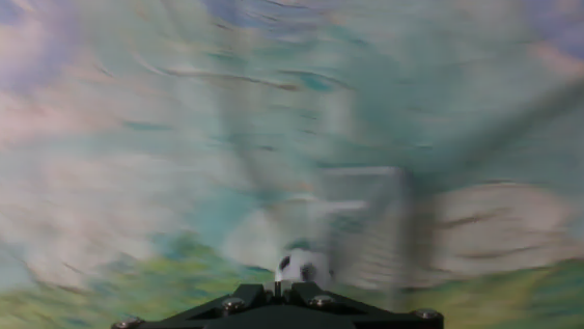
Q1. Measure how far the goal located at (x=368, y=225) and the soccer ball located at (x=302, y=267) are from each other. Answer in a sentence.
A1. A straight line from the goal located at (x=368, y=225) to the soccer ball located at (x=302, y=267) would be 1.9 inches long.

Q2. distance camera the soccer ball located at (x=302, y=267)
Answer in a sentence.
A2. The depth of the soccer ball located at (x=302, y=267) is 11.0 inches.

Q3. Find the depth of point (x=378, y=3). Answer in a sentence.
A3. Seen from the camera, point (x=378, y=3) lies at a depth of 10.1 inches.

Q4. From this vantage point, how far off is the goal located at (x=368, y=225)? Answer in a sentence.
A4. The estimated depth of the goal located at (x=368, y=225) from the camera is 11.4 inches.

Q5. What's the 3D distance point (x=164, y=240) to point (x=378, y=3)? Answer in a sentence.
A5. The distance separating point (x=164, y=240) and point (x=378, y=3) is roughly 7.2 inches.

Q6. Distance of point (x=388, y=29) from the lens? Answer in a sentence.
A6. Point (x=388, y=29) is at a depth of 10.2 inches.

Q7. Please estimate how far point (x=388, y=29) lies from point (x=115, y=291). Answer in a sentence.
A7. The real-world distance between point (x=388, y=29) and point (x=115, y=291) is approximately 8.8 inches.

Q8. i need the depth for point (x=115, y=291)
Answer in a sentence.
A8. The camera sees point (x=115, y=291) at a depth of 11.4 inches.

